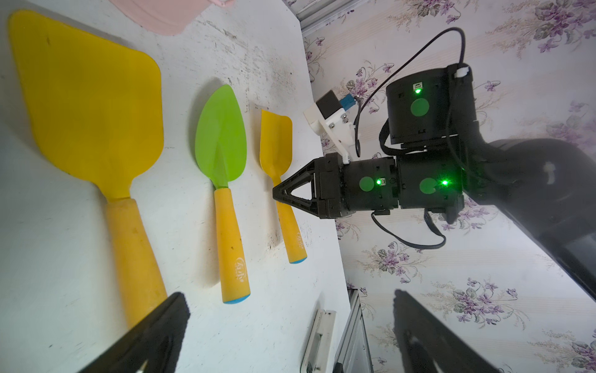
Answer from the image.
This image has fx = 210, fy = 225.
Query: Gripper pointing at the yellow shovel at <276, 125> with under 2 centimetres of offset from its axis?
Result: no
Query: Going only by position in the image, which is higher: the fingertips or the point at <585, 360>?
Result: the fingertips
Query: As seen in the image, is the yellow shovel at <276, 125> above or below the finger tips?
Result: above
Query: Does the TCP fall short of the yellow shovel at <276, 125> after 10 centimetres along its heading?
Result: yes
